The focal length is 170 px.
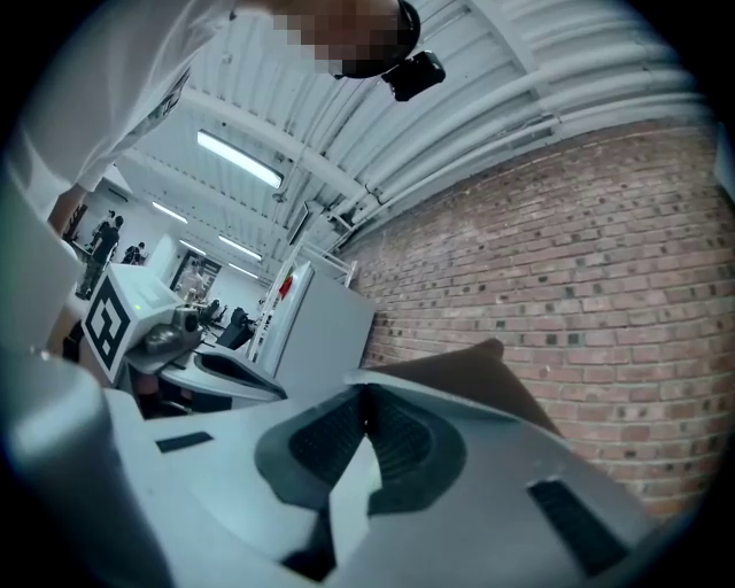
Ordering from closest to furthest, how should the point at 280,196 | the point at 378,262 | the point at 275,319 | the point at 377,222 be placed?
1. the point at 275,319
2. the point at 378,262
3. the point at 377,222
4. the point at 280,196

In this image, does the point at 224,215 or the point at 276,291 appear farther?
the point at 224,215

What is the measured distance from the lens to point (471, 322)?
0.704 m

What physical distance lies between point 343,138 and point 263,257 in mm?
3286

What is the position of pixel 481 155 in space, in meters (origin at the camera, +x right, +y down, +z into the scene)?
(0.842, -1.009, 0.959)

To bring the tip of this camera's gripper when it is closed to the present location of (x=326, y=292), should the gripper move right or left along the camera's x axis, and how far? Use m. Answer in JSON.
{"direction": "left", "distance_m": 0.235}

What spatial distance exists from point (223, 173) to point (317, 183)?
5.947ft

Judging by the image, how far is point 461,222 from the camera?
961 millimetres

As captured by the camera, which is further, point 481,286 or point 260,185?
point 260,185

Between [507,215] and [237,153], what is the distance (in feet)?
7.271

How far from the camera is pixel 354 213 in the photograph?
2067 millimetres

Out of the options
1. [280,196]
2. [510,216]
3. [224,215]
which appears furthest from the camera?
[224,215]

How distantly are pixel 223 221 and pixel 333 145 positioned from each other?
3224 mm

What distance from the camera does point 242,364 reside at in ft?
0.454

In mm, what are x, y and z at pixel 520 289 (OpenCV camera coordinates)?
(623, -4, 577)

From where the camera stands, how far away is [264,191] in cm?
231.1

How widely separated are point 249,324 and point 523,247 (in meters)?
1.963

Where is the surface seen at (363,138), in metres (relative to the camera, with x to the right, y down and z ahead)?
(-0.049, -1.501, 1.382)

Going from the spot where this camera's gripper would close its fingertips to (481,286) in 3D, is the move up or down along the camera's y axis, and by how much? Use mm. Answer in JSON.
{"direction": "up", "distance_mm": 74}

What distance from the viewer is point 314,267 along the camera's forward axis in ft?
3.111

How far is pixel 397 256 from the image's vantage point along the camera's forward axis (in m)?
1.341

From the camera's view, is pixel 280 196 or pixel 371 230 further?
pixel 280 196

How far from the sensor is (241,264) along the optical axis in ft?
11.617

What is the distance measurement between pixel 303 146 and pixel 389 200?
3.554 ft

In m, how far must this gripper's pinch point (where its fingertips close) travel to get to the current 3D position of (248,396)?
0.095

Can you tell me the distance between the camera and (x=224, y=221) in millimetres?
3039

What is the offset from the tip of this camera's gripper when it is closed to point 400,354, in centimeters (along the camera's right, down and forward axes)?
(18.7, 30.6, 83.7)
